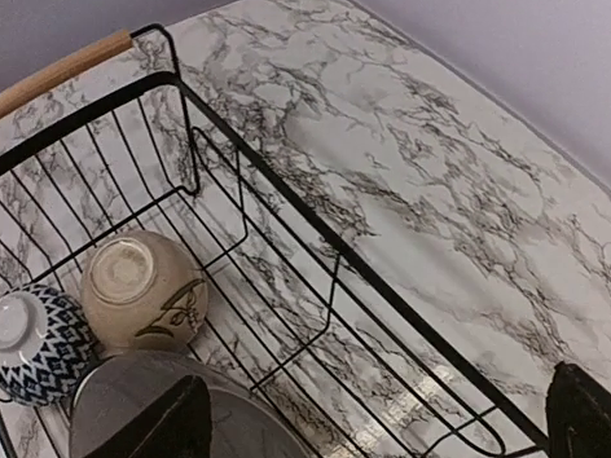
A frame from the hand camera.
Input: Which half of the frame is the worse place to drop a tool that must not touch the patterned bowl seen at <38, 338>, left or right?
Output: left
Input: Pushing the beige bowl seen at <144, 286> from its right side in the image, would it travel toward the middle or the edge of the photo?
Output: the edge
Input: If the camera rolled a half turn around its lens axis, which side of the image would the beige bowl seen at <144, 286> be on, left or right?
Output: right
